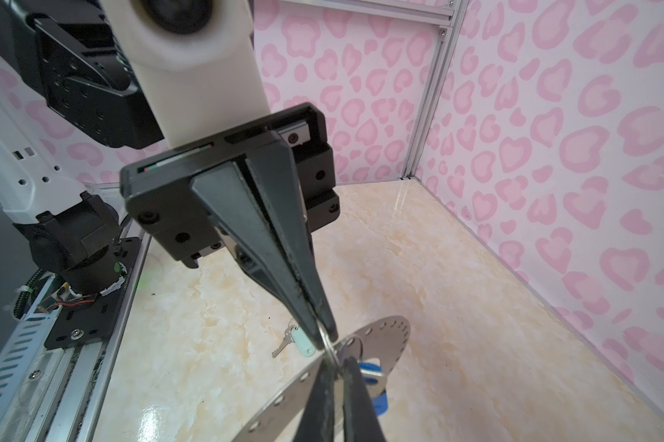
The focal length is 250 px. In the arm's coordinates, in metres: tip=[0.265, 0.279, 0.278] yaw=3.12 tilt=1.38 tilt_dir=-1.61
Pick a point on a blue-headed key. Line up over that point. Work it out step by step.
Blue-headed key: pixel (373, 375)
Spot straight below the gripper: (339, 372)
Error right in the picture ≈ 0.019 m
Error up in the picture ≈ 0.011 m
Picture right, in the arm's axes = (cos(yaw), sin(yaw)) = (cos(3.12), sin(3.12)) = (-1.000, 0.022)
Picture up, in the arm's axes = (-sin(yaw), cos(yaw)) = (-0.022, -1.000)
Move = error right × picture right + error up × picture up = 0.019 × (-1.000, 0.022) + 0.011 × (-0.022, -1.000) = (-0.019, -0.011) m
New position = tip + move = (0.265, 0.279) + (-0.019, -0.011) = (0.246, 0.268) m
Distance to move = √((-0.019)² + (-0.011)²) = 0.022 m
Lined up before moving (within 0.02 m)? 0.022 ≥ 0.02, so no
